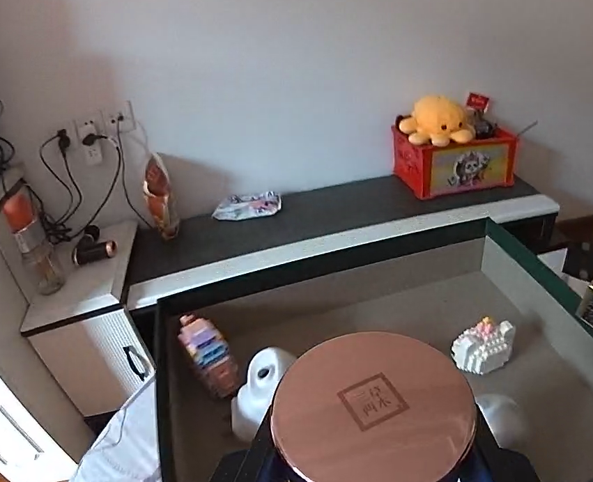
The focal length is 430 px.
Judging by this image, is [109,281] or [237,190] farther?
[237,190]

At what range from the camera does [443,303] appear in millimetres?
338

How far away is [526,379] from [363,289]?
149mm

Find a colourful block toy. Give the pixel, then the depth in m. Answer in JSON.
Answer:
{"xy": [208, 358], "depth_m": 0.264}

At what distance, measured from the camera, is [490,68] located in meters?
1.224

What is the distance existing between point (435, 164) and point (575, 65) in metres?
0.784

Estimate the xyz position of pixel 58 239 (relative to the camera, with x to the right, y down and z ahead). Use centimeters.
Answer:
(-73.6, -2.9, 117.8)

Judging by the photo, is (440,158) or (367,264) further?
(440,158)

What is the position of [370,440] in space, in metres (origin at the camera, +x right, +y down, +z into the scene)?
(0.015, 0.041, 0.081)

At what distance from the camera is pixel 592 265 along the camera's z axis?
4.581 feet

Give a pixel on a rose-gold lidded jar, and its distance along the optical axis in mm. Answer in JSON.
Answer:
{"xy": [372, 403], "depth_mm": 88}

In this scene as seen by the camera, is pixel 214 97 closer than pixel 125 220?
Yes

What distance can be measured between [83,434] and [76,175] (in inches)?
28.81

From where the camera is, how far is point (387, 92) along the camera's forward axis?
1.220 m

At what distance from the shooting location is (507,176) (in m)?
1.177

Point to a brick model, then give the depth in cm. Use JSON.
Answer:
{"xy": [484, 344], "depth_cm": 25.8}

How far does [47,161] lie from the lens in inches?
42.63

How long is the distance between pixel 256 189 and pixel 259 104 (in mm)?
259

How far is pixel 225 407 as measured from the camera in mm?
277

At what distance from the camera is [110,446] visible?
0.871 feet
